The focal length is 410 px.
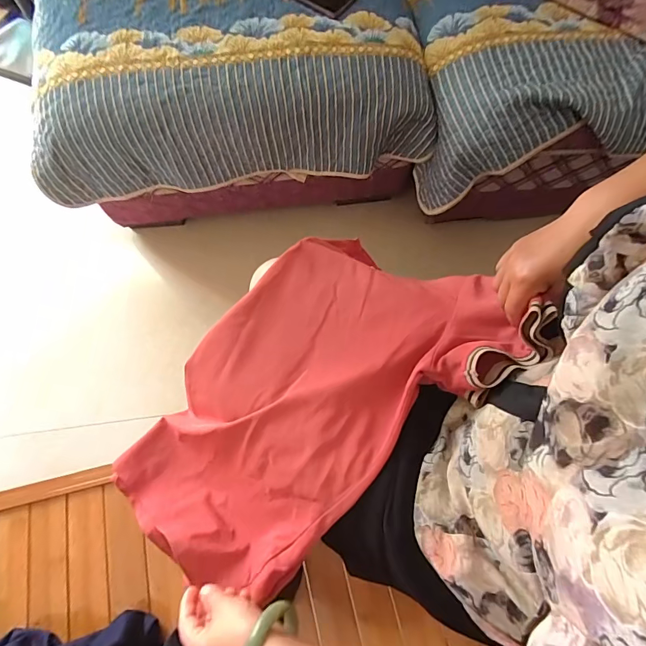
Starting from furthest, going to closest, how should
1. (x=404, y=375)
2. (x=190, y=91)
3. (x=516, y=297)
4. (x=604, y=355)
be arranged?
(x=190, y=91) > (x=404, y=375) > (x=516, y=297) > (x=604, y=355)

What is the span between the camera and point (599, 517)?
203 mm

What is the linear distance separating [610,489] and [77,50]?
3.037 feet

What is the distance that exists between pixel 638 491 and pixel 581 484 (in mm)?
25

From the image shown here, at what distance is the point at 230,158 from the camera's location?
77.2 cm

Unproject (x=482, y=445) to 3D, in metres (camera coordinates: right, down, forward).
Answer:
(0.147, 0.112, 0.375)

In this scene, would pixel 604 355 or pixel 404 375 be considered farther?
pixel 404 375

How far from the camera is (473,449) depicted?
38.2 centimetres

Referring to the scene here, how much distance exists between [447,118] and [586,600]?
2.453ft

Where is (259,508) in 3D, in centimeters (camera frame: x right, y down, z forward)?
(-7.5, 21.8, 47.9)

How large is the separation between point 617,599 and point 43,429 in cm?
101.6

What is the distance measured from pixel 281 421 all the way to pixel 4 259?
48.03 inches

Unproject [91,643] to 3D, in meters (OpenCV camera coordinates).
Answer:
(-0.253, 0.350, 0.445)

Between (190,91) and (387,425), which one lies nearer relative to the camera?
(387,425)

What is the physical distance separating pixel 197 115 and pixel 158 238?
0.412 meters

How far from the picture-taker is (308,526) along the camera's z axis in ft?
1.429

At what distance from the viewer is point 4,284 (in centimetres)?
121.2

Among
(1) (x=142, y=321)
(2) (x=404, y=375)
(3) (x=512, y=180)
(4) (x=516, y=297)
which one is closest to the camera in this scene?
(4) (x=516, y=297)

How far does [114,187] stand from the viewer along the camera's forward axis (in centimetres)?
78.4

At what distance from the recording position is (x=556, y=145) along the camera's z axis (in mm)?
726

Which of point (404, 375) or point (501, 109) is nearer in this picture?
point (404, 375)

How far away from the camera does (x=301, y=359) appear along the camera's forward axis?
0.462 m

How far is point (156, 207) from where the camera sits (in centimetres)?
93.9
